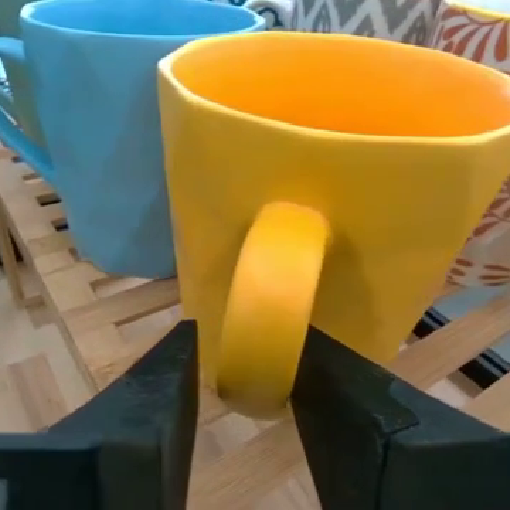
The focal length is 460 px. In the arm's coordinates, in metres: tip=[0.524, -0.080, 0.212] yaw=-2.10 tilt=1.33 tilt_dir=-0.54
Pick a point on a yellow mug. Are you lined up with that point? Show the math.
Yellow mug: pixel (296, 97)
Going straight down, the gripper lands at: (250, 337)
Gap right in the image ≈ 0.017 m
Gap up in the image ≈ 0.069 m
Image right, in the arm's axes = (cos(yaw), sin(yaw)) = (cos(-2.10), sin(-2.10)) = (-0.505, -0.863)
Image up, in the arm's axes = (-sin(yaw), cos(yaw)) = (0.863, -0.505)
Move = gap right * image right + gap up * image up = 0.017 * (-0.505, -0.863) + 0.069 * (0.863, -0.505) = (0.051, -0.050) m
New position = tip + move = (0.524, -0.080) + (0.051, -0.050) = (0.575, -0.130) m
Length of the move = sqrt(0.051^2 + (-0.050)^2) = 0.071 m
Lined up (within 0.02 m)? 0.071 >= 0.02, so no
